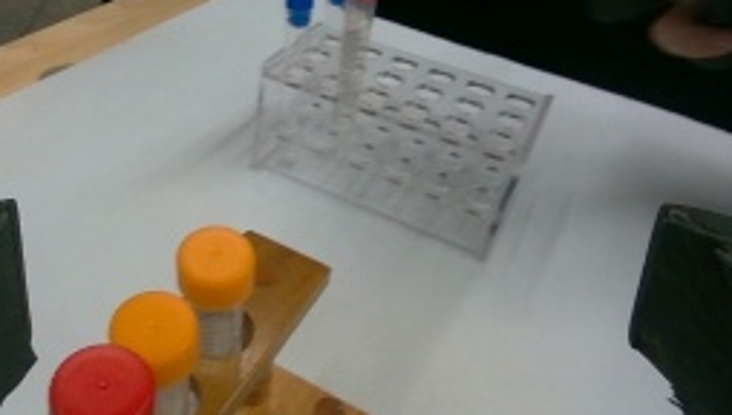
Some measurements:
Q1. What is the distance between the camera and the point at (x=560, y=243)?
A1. 0.40 m

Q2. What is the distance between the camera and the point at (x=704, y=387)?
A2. 0.08 m

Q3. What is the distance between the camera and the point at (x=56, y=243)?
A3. 0.32 m

